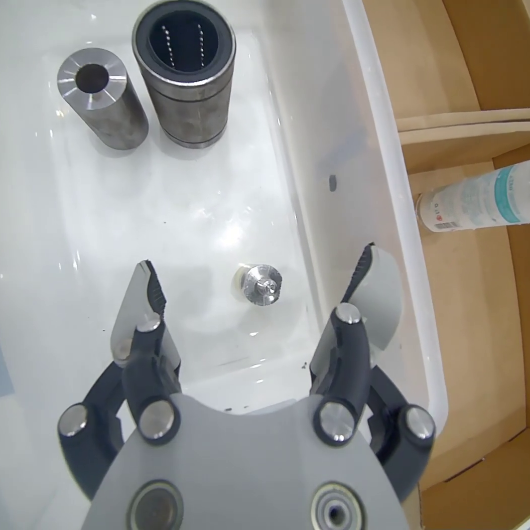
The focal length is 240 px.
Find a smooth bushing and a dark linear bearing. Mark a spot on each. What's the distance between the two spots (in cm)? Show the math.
Smooth bushing: pixel (103, 98), depth ≈ 12.7 cm
Dark linear bearing: pixel (184, 75), depth ≈ 11.6 cm
Difference in the image plane ≈ 4.8 cm
Depth difference = 12.7 - 11.6 = 1.1 cm
Total distance = sqrt(difference in the image plane^2 + depth difference^2) = sqrt(4.8^2 + 1.1^2) = 4.9 cm
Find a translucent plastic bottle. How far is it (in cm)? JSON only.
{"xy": [498, 199], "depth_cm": 14.4}
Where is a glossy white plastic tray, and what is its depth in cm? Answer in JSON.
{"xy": [381, 149], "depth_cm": 10.3}
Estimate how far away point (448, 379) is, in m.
0.218
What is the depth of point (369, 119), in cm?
10.5
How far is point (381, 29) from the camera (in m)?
0.210
